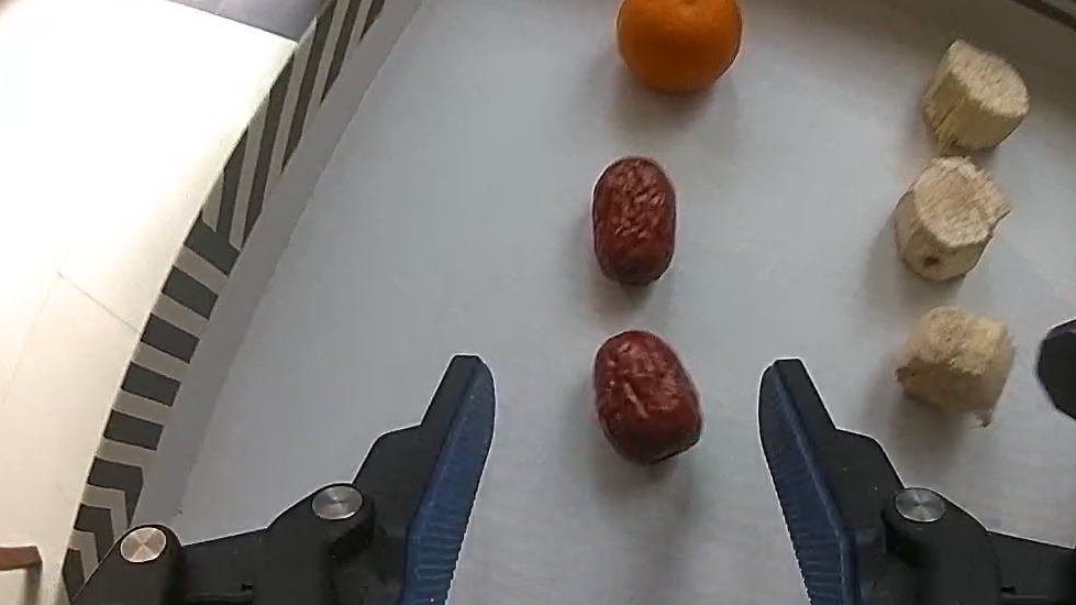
**Answer right or left: where is the small orange near column 677, row 25 relative to the beige chunk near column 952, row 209 in the photo? Answer in JSON.**
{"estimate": "left"}

**how far and which way, in camera directions (left/right, up/down, forward/back), is the red date near column 646, row 403 from the beige chunk near column 952, row 209? I need it in cm. Positive means left and down and forward. Answer in JSON.**
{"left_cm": 7.4, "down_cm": 3.8, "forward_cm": -1.8}

**The red date remains still. In the picture, must the small orange near column 677, row 25 travel down or up to get to it? Answer in JSON.**
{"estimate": "down"}

**Is the red date narrow enough to fit between gripper fingers that open to 1cm? Answer in JSON.**
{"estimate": false}

